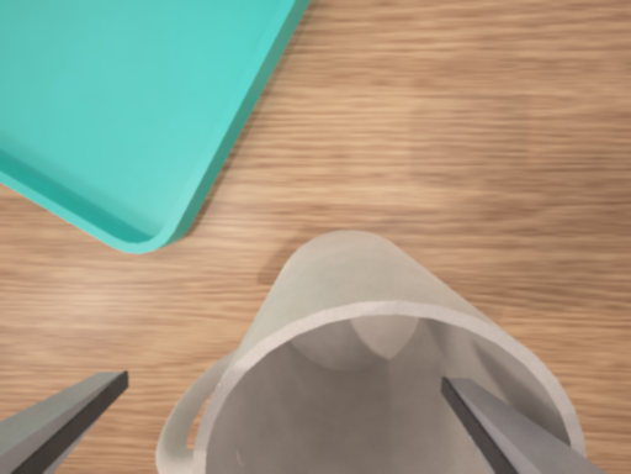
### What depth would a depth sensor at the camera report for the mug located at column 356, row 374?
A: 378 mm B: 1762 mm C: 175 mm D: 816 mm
C

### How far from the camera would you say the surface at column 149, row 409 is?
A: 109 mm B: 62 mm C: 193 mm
C

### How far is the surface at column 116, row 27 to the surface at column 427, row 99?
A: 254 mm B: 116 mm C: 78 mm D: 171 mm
D

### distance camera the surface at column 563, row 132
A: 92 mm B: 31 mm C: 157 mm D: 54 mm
C

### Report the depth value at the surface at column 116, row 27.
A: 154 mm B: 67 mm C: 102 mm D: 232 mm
A

